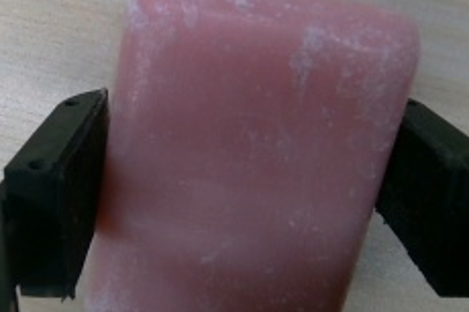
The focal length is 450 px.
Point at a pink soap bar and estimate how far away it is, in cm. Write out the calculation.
Pixel: (266, 72)
Opposite edges: (109, 146), (374, 195)
Size in pixels = sqrt((374 - 109)^2 + (195 - 146)^2) = 269 px
Physical size ≈ 4.3 cm
Distance = focal length * physical size / size in pixels = 450 * 4.3 / 269 = 7.2 cm
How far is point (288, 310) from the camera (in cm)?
7.4
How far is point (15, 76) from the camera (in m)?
0.11
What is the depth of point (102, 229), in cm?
7.6
